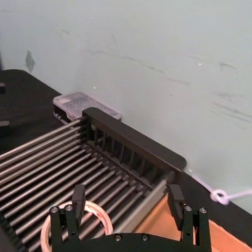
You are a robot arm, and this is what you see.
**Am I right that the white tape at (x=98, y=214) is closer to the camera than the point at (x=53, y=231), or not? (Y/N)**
N

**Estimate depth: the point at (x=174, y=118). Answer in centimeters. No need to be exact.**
~39 cm

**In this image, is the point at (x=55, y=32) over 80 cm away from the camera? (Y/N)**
N

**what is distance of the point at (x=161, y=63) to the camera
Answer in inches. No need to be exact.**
~15 in

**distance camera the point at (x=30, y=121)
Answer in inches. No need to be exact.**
~20 in

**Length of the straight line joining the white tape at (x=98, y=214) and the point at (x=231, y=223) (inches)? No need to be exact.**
~8 in

